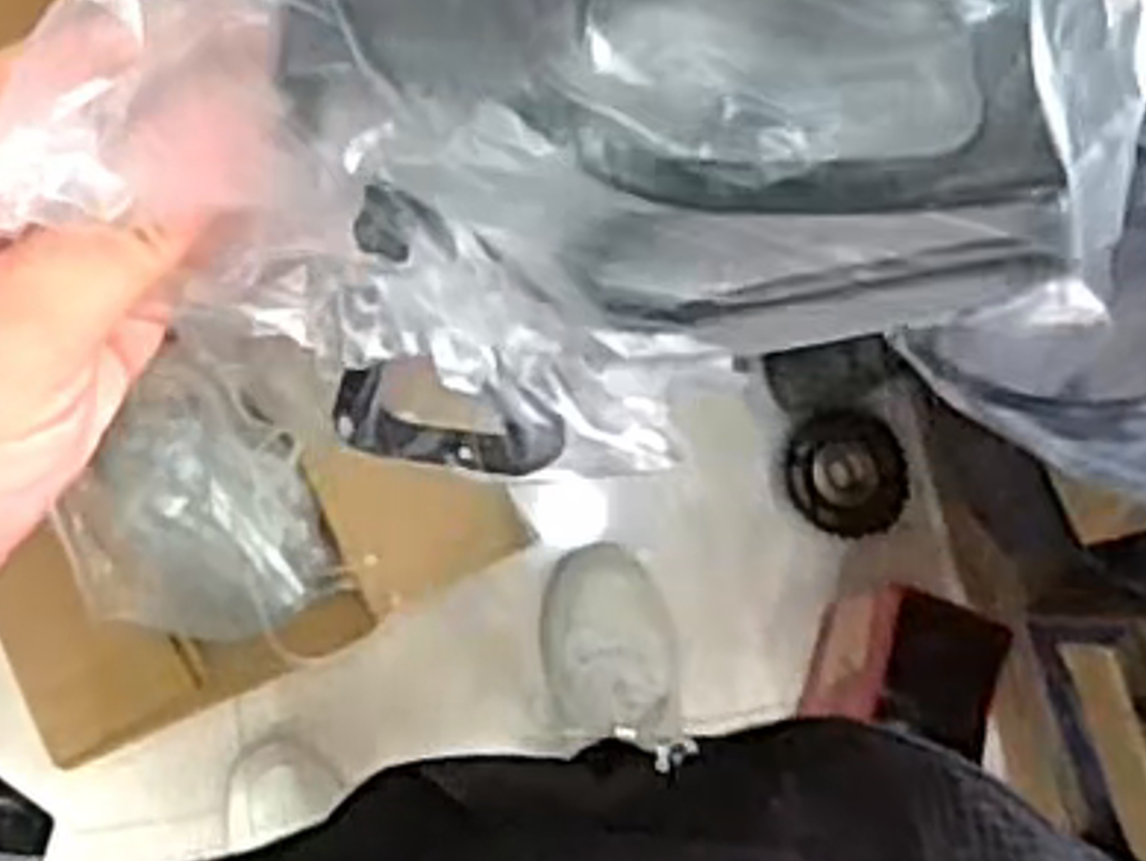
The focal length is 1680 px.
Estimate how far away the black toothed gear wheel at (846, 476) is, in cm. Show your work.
Endpoints: (847, 407), (847, 544)
Physical size ≈ 11.6 cm
Apparent size = 544 − 407 = 137 px
Distance = focal length × physical size / apparent size = 1680 × 11.6 / 137 = 142.2 cm
